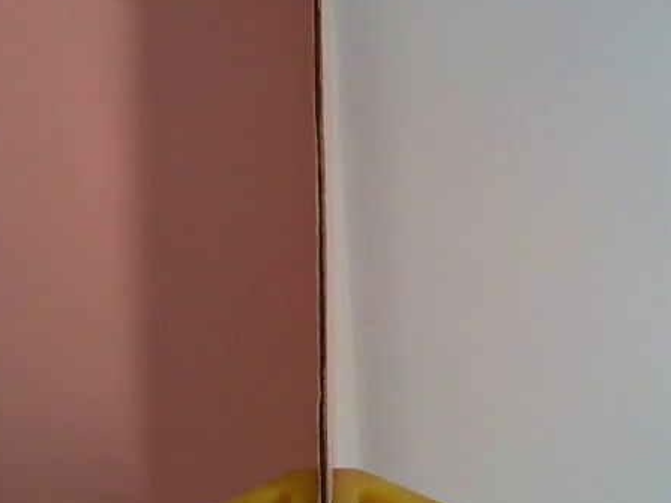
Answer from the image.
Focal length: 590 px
Query: For this image, determine the depth of the spot at (x=656, y=24).
Result: 51.8 cm
Query: Estimate how far from the lens the spot at (x=485, y=287) is.
Result: 57.3 cm
Query: what is distance between the spot at (x=430, y=299) and the spot at (x=518, y=350)
Result: 9.7 cm
Query: How far off is the spot at (x=445, y=322) from whoever took this picture?
Result: 58.8 cm
Query: Would you say the spot at (x=574, y=412) sits under 39 cm away from the camera? (Y/N)
Result: N
Query: So how far away from us is the spot at (x=430, y=299) in this picture?
Result: 59.1 cm
Query: How far is it from the spot at (x=574, y=412) over to the spot at (x=485, y=287)?
Result: 14.2 cm
